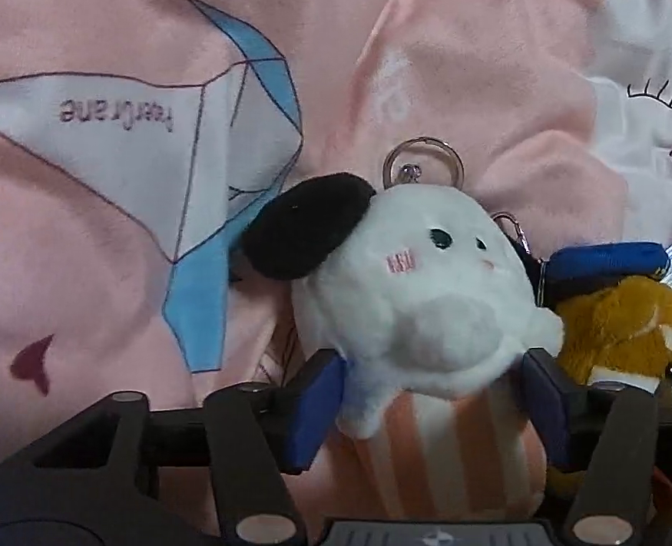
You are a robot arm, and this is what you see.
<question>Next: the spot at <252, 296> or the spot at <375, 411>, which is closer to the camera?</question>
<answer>The nearer one is the spot at <375, 411>.</answer>
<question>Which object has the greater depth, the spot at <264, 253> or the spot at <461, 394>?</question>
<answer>The spot at <264, 253> is deeper.</answer>
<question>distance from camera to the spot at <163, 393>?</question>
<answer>It's 14.4 cm away.</answer>
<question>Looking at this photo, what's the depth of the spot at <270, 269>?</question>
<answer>16.2 cm from the camera.</answer>
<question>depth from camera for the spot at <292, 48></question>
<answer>About 16.4 cm.</answer>
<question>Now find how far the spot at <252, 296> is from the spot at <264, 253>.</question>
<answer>I'd say 2.9 cm.</answer>
